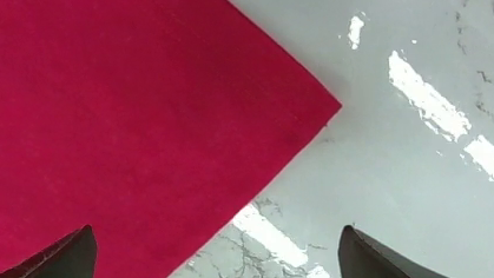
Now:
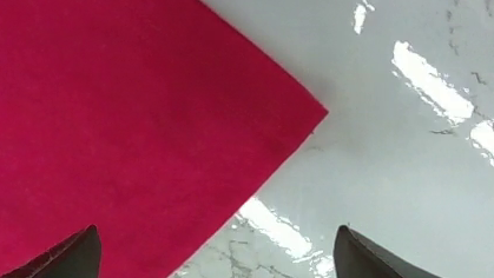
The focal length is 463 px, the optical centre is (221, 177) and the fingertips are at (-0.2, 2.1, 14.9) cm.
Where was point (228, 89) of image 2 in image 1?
[247, 82]
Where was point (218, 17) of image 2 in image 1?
[240, 13]
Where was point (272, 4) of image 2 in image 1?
[291, 2]
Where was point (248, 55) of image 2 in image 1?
[267, 50]
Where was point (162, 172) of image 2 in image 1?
[179, 162]
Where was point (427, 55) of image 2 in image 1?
[436, 54]
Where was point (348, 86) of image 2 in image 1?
[360, 83]
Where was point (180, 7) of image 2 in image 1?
[205, 3]
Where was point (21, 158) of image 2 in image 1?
[43, 146]
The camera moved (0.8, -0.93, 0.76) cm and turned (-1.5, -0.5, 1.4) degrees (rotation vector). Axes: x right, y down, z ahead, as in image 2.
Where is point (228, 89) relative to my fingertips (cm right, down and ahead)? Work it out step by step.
Match in image 1: (247, 82)
Lens distortion: small
With the camera's turn undone = (247, 82) rotated by (1.5, 0.5, -1.4) degrees = (249, 69)
Shift in x = 249 - 228 = 21 px
Pixels from centre = 249 - 221 = 28 px
Depth = (focal length * move right - pixels from centre * move ahead) / shift = (463 * 0.8 - 28 * 0.76) / 21 = (370.4 - 21.28) / 21 = 349.12 / 21 = 16.6 cm
Right of the camera = (x - centre x) * depth / focal length = (228 - 221) * 16.6 / 463 = 0.3 cm
Down from the camera = (y - centre y) * depth / focal length = (89 - 177) * 16.6 / 463 = -3.2 cm
From the fingertips = (right, down, depth) - fingertips = (0.3, -3.2, 16.6) - (-0.2, 2.1, 14.9) = (0.5, -5.3, 1.7) cm
Would closing now pinch that exact spot? no
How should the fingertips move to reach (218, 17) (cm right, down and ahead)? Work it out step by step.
Match in image 1: (240, 13)
Lens distortion: small
With the camera's turn undone = (240, 13) rotated by (1.5, 0.5, -1.4) degrees = (240, -1)
Shift in x = 240 - 218 = 22 px
Pixels from centre = 240 - 221 = 19 px
Depth = (focal length * move right - pixels from centre * move ahead) / shift = (463 * 0.8 - 19 * 0.76) / 22 = (370.4 - 14.44) / 22 = 355.96 / 22 = 16.2 cm
Right of the camera = (x - centre x) * depth / focal length = (218 - 221) * 16.2 / 463 = -0.1 cm
Down from the camera = (y - centre y) * depth / focal length = (17 - 177) * 16.2 / 463 = -5.6 cm
From the fingertips = (right, down, depth) - fingertips = (-0.1, -5.6, 16.2) - (-0.2, 2.1, 14.9) = (0.1, -7.7, 1.3) cm
Would closing now pinch that exact spot? no
